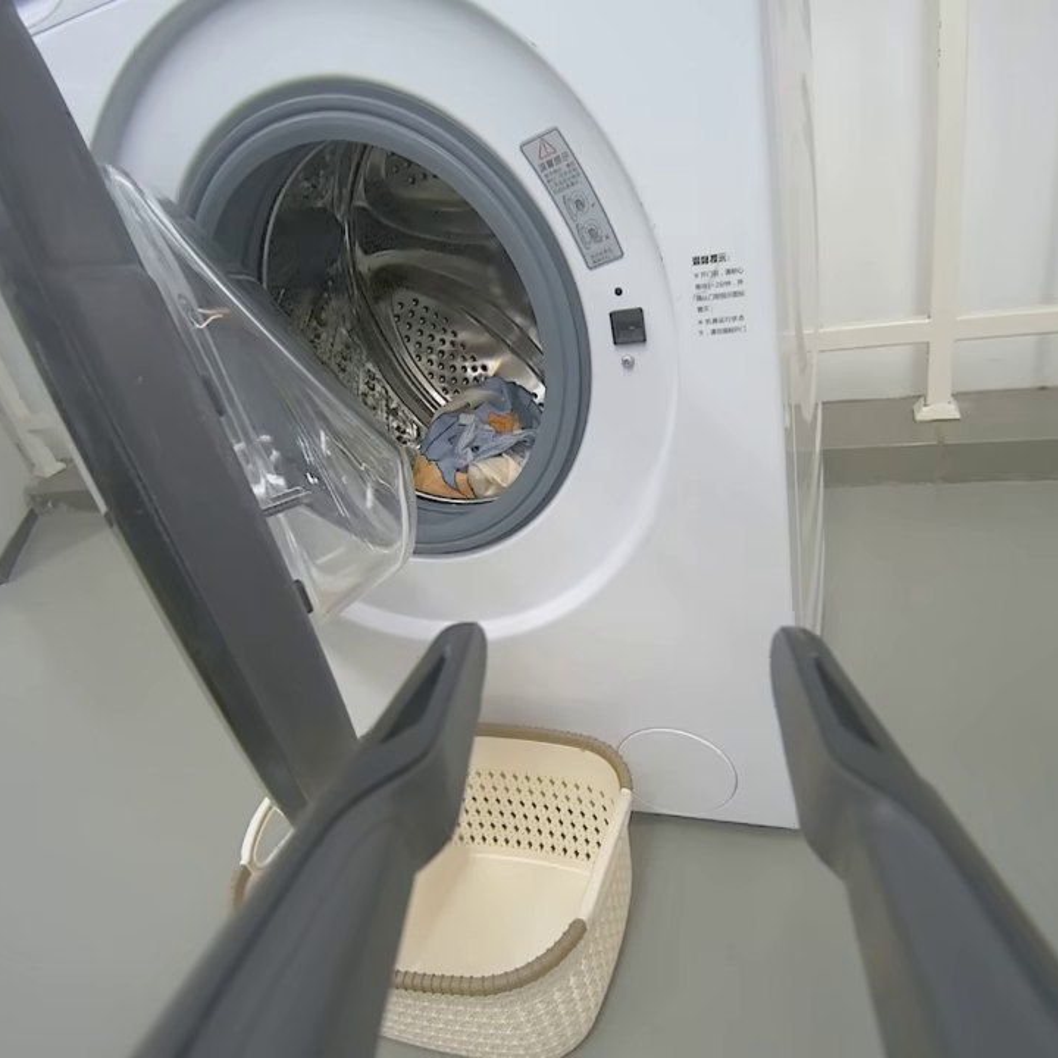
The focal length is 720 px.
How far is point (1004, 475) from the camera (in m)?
1.108
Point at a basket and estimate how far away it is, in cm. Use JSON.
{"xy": [525, 886], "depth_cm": 60.9}
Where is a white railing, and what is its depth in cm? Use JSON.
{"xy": [1008, 325], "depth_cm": 110.9}
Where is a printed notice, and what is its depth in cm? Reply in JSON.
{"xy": [720, 299], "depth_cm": 40.5}
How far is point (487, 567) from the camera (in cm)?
56.6
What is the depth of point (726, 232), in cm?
38.8
